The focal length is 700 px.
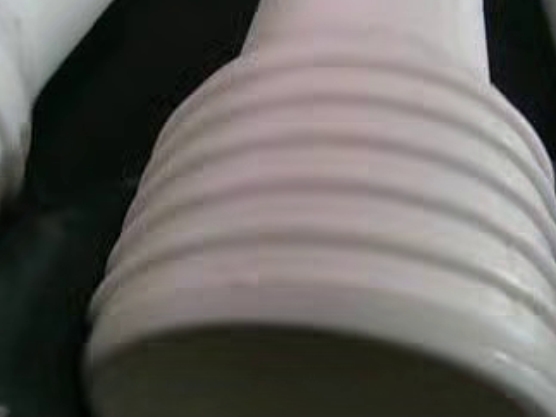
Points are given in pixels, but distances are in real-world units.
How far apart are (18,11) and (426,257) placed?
0.05 metres

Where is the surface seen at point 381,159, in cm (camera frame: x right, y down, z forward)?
(0.9, -0.4, 5.9)

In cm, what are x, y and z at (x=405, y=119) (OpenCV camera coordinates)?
(1.1, -0.8, 6.2)

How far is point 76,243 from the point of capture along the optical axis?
0.226 ft

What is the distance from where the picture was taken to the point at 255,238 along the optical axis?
0.184 ft

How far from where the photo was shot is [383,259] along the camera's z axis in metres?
0.06

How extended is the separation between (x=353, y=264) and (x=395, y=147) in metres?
0.01

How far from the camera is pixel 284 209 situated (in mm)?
57

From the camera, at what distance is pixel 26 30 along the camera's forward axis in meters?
0.08

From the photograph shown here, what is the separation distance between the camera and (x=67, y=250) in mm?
68

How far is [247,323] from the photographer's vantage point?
54 millimetres

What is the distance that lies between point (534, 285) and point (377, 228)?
15 mm

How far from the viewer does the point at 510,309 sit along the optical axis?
0.06 meters

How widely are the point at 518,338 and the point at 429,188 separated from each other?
0.045 feet

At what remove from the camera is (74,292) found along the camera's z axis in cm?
6.7

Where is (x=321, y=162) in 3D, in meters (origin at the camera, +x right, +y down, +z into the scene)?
(0.004, -0.004, 0.059)

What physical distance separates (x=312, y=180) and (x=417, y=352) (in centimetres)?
1.6
